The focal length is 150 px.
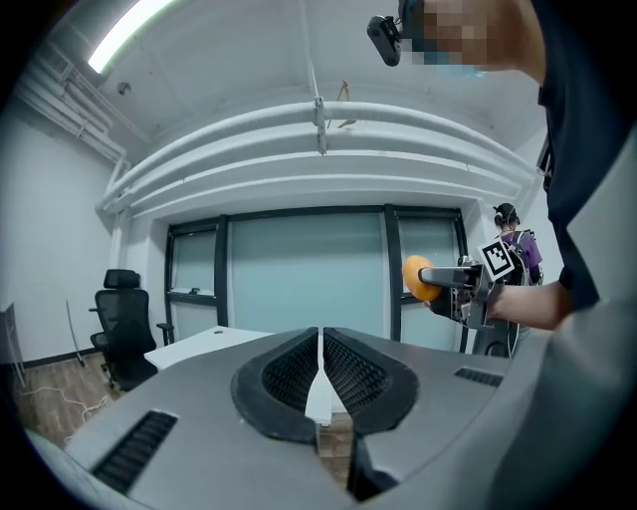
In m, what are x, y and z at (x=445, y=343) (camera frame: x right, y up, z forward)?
(1.402, -1.001, 1.235)

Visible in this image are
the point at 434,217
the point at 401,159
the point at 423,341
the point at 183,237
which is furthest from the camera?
the point at 183,237

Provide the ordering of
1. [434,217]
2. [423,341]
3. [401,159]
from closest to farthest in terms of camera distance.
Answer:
[401,159], [423,341], [434,217]

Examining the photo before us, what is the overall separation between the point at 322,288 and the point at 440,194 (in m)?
1.426

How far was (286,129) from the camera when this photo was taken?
0.830 m

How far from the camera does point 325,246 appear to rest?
4.751ft

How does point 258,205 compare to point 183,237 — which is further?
point 183,237

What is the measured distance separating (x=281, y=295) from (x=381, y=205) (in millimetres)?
1344

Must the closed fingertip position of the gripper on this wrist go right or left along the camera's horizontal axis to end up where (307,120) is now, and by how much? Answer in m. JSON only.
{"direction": "left", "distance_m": 0.081}

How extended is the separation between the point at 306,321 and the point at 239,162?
1.562 m

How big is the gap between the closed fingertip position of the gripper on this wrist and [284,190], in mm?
1237

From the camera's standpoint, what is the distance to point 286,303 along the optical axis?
140.7cm

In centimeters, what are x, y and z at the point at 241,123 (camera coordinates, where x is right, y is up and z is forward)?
(-46.0, 76.9, 65.5)

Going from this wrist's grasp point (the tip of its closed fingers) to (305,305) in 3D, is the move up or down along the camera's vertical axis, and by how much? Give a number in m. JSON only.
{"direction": "down", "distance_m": 0.444}

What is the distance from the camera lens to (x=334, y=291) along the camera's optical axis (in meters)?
1.394

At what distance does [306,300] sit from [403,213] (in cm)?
129.3

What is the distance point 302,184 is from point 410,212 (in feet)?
3.593

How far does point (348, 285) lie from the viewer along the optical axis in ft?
4.573

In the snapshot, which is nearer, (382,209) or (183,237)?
(382,209)

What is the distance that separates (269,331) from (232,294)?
553 millimetres

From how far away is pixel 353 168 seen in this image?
1158 millimetres

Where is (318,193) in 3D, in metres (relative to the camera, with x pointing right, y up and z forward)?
(-0.014, 0.489, 1.173)

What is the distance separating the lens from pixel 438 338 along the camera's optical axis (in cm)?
124.9

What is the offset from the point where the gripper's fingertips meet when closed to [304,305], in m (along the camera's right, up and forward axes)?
(-0.159, -0.444, 1.286)

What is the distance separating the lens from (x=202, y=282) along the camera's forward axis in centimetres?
147.5

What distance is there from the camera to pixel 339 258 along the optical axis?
1427 millimetres

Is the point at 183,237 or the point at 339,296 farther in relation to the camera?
the point at 183,237
